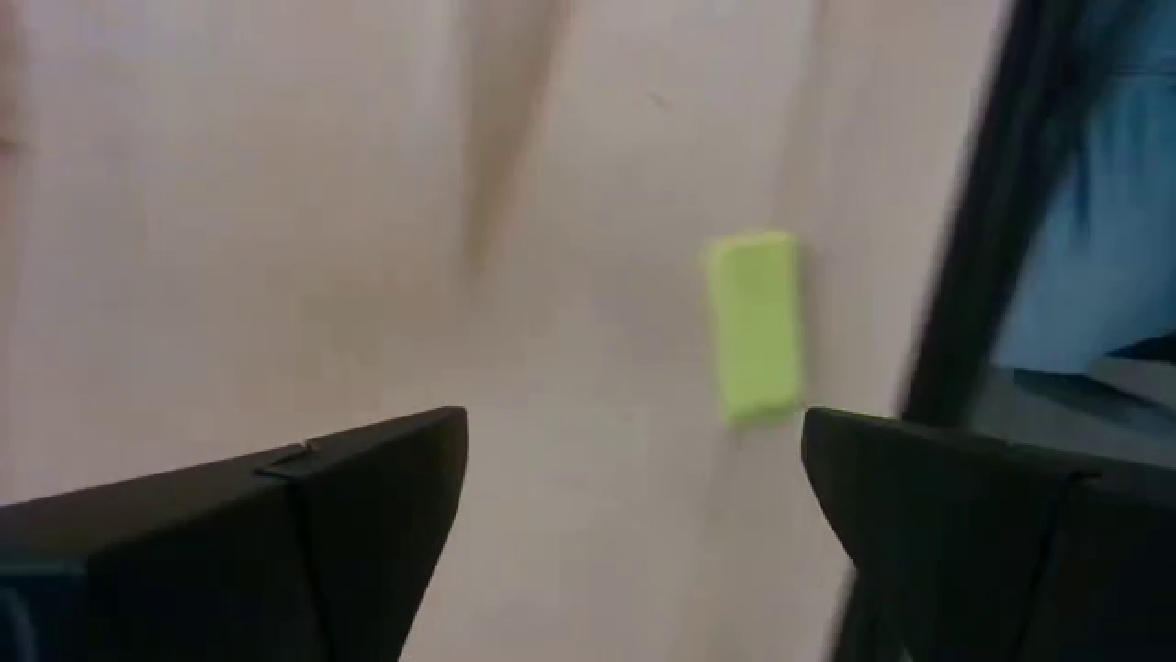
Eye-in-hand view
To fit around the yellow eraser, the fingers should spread 26 mm.
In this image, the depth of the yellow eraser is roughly 163 mm.
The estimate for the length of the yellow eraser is 53 mm.
